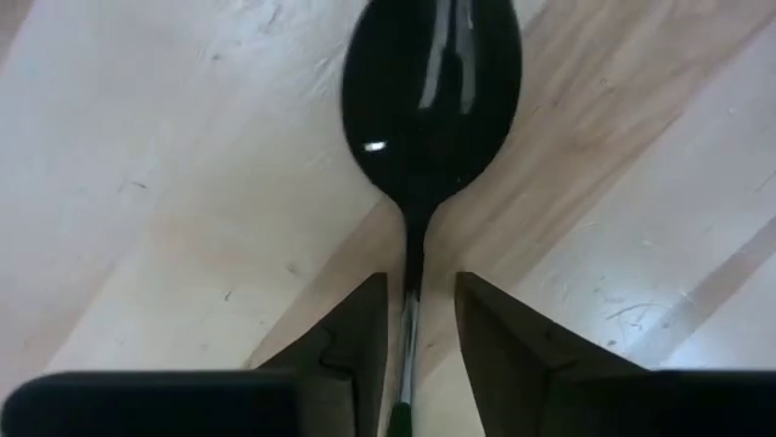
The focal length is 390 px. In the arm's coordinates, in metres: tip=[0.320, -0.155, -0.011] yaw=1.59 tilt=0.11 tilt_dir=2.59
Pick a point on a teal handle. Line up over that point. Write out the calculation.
Teal handle: at (400, 412)
Going straight down, the gripper lands at: (426, 290)
Error right in the picture ≈ -0.007 m
Error up in the picture ≈ -0.041 m
Picture right, in the arm's axes = (cos(yaw), sin(yaw)) = (cos(1.59), sin(1.59)) = (-0.019, 1.000)
Picture up, in the arm's axes = (-sin(yaw), cos(yaw)) = (-1.000, -0.019)
Move = error right × picture right + error up × picture up = -0.007 × (-0.019, 1.000) + (-0.041) × (-1.000, -0.019) = (0.041, -0.006) m
New position = tip + move = (0.320, -0.155) + (0.041, -0.006) = (0.361, -0.161) m
Distance to move = √(0.041² + (-0.006)²) = 0.041 m
Lined up to begin with (within 0.02 m)? 0.041 ≥ 0.02, so no
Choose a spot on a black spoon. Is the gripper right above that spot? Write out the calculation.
Black spoon: at (432, 66)
Going straight down, the gripper lands at: (426, 290)
Error right in the picture ≈ 0.000 m
Error up in the picture ≈ 0.059 m
Picture right, in the arm's axes = (cos(yaw), sin(yaw)) = (cos(1.59), sin(1.59)) = (-0.019, 1.000)
Picture up, in the arm's axes = (-sin(yaw), cos(yaw)) = (-1.000, -0.019)
Move = error right × picture right + error up × picture up = 0.000 × (-0.019, 1.000) + 0.059 × (-1.000, -0.019) = (-0.059, -0.001) m
New position = tip + move = (0.320, -0.155) + (-0.059, -0.001) = (0.261, -0.156) m
Distance to move = √((-0.059)² + (-0.001)²) = 0.059 m
Lined up (within 0.02 m)? 0.059 ≥ 0.02, so no
